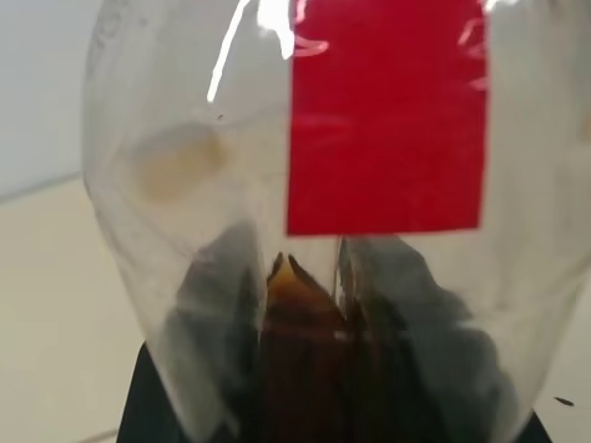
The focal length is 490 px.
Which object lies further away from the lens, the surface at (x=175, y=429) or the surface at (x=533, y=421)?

The surface at (x=533, y=421)

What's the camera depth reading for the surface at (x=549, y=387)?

20.7 cm

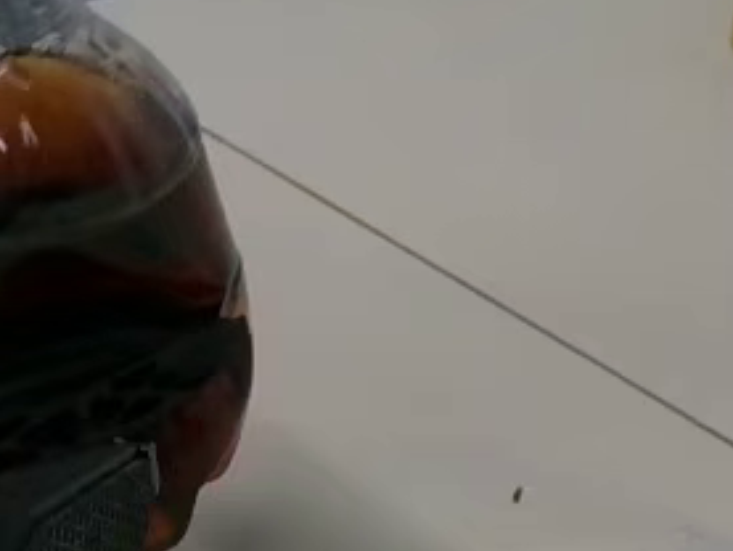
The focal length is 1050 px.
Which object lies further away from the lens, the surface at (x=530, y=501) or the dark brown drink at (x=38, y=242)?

The surface at (x=530, y=501)

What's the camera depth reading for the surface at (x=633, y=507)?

28.3 cm

